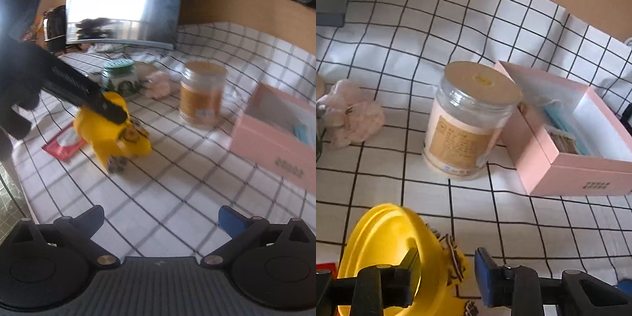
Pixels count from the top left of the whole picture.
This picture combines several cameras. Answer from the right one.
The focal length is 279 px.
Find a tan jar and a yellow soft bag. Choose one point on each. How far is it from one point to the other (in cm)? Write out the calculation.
Tan jar: at (468, 119), depth: about 23.4 cm
Yellow soft bag: at (390, 238), depth: about 17.3 cm
Gap in the image plane: about 10.5 cm
Depth gap = 23.4 - 17.3 = 6.1 cm
Distance = sqrt(gap in the image plane^2 + depth gap^2) = sqrt(10.5^2 + 6.1^2) = 12.1 cm
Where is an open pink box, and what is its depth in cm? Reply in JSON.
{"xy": [576, 138], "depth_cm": 40.0}
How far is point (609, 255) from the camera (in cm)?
28.4
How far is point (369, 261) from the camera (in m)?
0.18
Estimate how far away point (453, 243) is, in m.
0.24
